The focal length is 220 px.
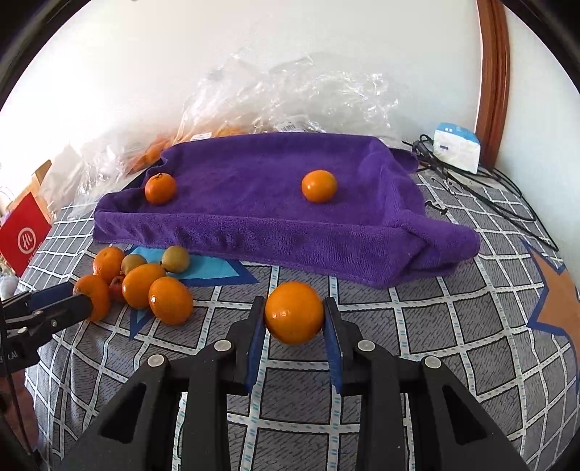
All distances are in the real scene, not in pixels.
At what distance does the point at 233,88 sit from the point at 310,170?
26.0 cm

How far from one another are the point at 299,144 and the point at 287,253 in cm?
20.2

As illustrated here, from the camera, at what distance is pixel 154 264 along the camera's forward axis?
150 millimetres

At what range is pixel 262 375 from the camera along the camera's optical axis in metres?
0.110

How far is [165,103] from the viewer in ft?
1.260

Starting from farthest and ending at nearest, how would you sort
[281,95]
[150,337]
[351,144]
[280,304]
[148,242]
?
[281,95]
[351,144]
[148,242]
[150,337]
[280,304]

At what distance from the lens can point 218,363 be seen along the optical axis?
0.067 metres

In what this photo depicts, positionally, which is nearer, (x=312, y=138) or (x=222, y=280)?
(x=222, y=280)

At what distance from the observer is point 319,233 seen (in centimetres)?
14.4

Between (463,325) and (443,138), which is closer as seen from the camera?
(463,325)

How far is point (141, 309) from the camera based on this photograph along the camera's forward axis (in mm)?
143

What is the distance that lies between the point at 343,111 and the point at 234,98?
0.687 ft

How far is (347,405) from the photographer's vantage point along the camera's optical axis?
9.5 centimetres

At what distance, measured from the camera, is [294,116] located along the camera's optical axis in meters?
0.328

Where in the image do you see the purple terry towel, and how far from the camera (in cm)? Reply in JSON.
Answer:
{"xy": [276, 203], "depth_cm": 22.1}

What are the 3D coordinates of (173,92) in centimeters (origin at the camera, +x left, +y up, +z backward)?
(27.8, 35.6, -36.7)

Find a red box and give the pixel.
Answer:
(25,236)

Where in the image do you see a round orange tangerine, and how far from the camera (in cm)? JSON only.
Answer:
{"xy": [294, 317], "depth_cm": 9.8}

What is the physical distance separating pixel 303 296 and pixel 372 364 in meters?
0.048

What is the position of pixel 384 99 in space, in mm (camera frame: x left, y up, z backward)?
(-156, 255, -304)
